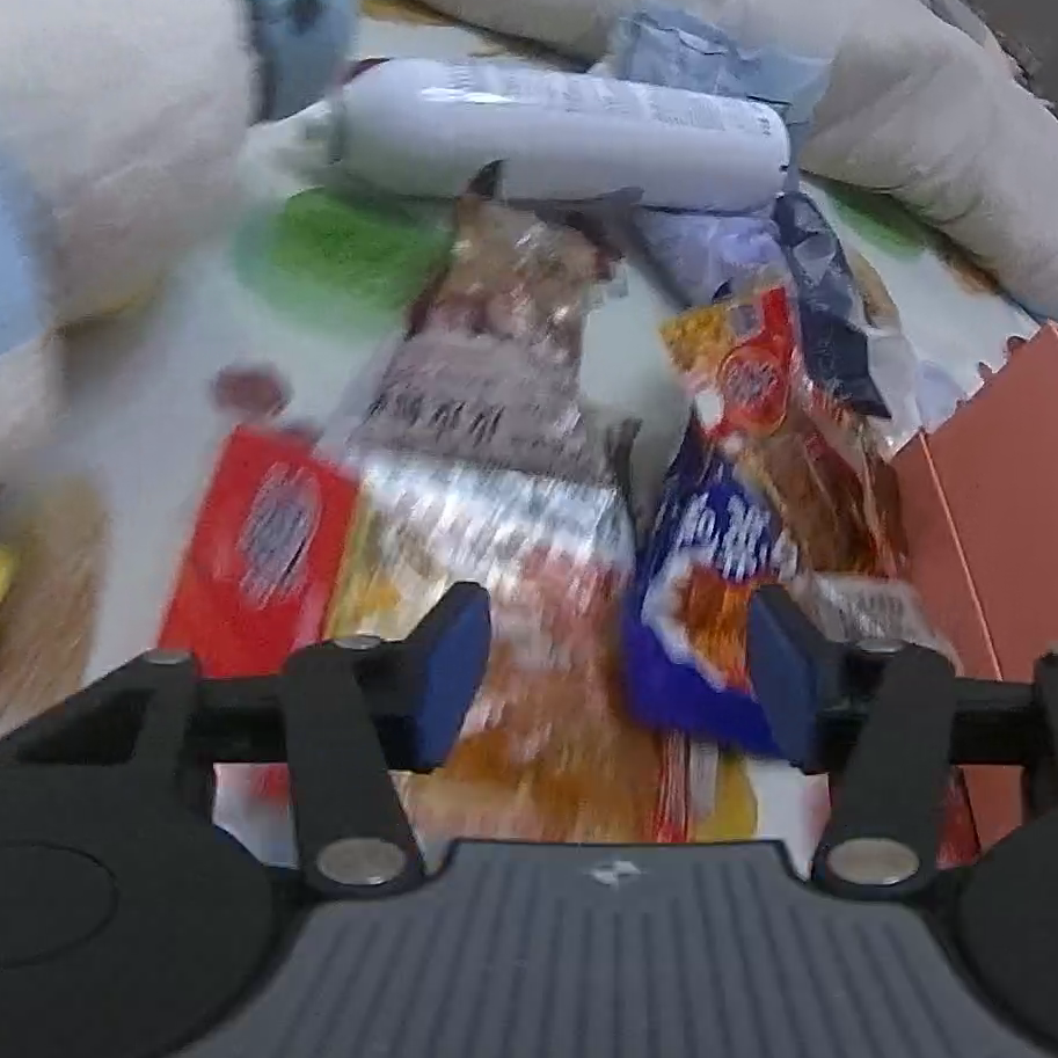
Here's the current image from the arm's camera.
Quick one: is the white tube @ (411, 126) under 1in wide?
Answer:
nope
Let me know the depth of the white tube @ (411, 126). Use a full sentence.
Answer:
The z-distance from the camera to the white tube @ (411, 126) is 12.5in.
